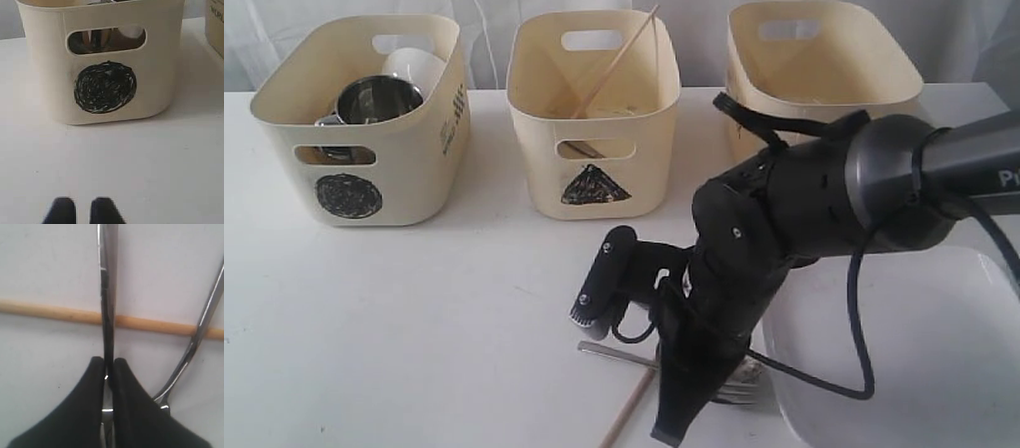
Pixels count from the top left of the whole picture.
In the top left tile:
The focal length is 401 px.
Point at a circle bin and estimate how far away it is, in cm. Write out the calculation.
Position in the image: (103, 88)
Edges: (27, 43), (180, 26)
Apparent size = sqrt((180 - 27)^2 + (43 - 26)^2) = 154 px
Actual size ≈ 15.1 cm
Depth = focal length * actual size / apparent size = 401 * 15.1 / 154 = 39.3 cm
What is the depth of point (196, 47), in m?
0.62
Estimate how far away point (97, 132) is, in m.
0.46
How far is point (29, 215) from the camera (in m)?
0.37
